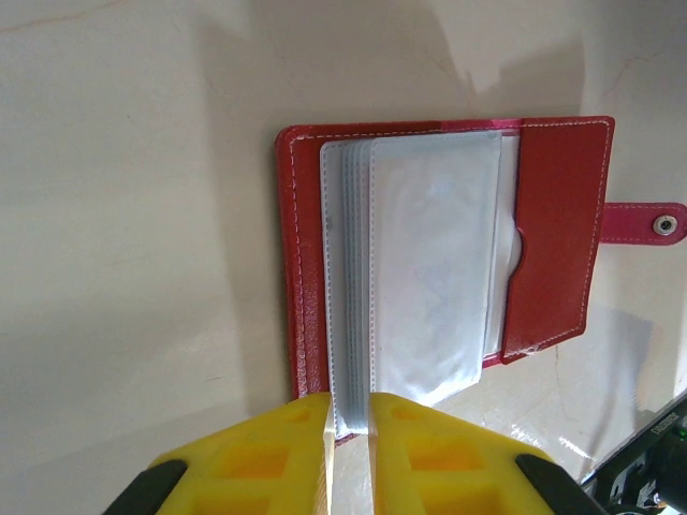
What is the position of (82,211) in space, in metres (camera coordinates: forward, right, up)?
(0.090, -0.056, 0.010)

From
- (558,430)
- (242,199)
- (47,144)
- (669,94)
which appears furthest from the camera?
(558,430)

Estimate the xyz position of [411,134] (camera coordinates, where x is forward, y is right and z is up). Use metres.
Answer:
(0.130, 0.021, 0.038)

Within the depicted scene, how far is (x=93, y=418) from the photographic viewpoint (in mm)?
102

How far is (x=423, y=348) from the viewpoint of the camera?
0.142 metres

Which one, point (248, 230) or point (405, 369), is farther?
point (405, 369)

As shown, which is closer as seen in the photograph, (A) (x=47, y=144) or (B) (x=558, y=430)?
(A) (x=47, y=144)

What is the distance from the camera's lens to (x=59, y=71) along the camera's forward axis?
0.082m

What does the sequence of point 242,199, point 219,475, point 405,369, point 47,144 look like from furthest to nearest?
1. point 405,369
2. point 242,199
3. point 47,144
4. point 219,475

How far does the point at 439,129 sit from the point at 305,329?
7.7 centimetres

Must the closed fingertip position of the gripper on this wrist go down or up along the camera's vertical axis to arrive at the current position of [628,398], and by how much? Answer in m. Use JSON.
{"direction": "down", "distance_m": 0.068}

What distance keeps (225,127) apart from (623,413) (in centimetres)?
34.3

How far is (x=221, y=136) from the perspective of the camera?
10.2 centimetres

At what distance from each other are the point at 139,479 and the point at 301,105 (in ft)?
0.295

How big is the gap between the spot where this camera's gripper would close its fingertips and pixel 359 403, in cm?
4.2

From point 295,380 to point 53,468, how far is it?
0.203ft

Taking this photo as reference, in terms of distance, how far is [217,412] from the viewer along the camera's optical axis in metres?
0.120

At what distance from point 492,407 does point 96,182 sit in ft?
0.623

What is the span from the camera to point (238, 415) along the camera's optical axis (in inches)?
4.89

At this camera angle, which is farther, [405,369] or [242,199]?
[405,369]

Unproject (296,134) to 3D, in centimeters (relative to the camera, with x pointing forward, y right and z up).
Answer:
(10.5, -1.2, 3.0)

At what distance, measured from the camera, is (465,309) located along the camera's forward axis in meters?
0.149

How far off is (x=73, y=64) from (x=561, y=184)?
0.554 ft

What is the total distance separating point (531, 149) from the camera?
0.159 meters

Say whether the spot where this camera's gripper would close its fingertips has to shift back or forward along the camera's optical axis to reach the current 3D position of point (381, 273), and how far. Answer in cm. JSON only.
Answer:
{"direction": "forward", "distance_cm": 3.1}

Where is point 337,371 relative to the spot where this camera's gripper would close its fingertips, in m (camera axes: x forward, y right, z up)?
(0.036, -0.004, 0.000)

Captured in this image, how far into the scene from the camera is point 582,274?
19.4 cm
